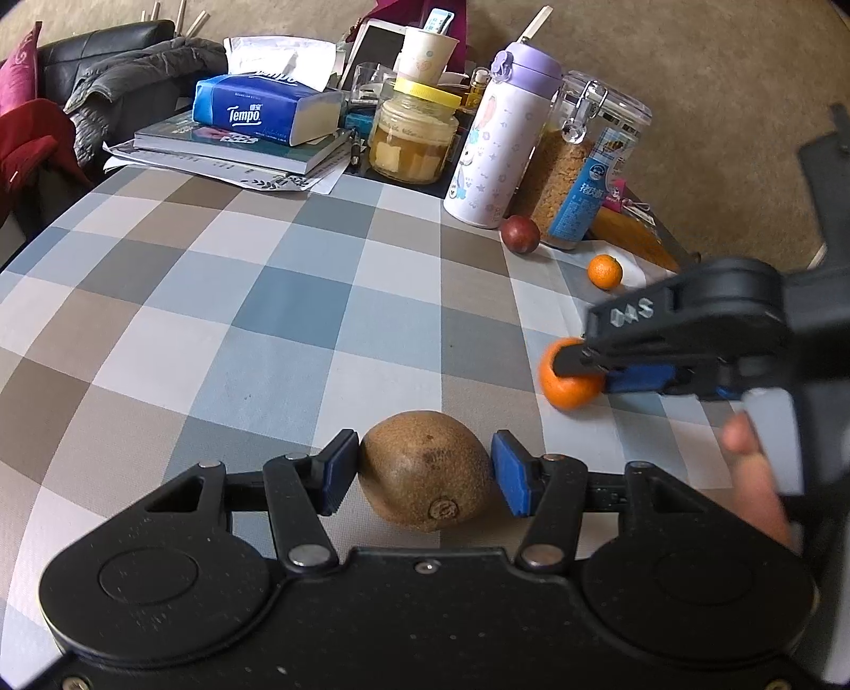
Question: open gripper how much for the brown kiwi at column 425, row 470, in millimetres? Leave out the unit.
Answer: 49

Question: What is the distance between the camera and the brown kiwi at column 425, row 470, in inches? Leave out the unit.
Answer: 5.1

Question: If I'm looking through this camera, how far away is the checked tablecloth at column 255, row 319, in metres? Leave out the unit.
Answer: 0.218

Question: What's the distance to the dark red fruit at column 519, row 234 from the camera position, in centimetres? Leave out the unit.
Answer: 35.4

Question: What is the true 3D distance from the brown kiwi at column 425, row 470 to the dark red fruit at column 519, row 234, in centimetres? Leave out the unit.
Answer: 28.1

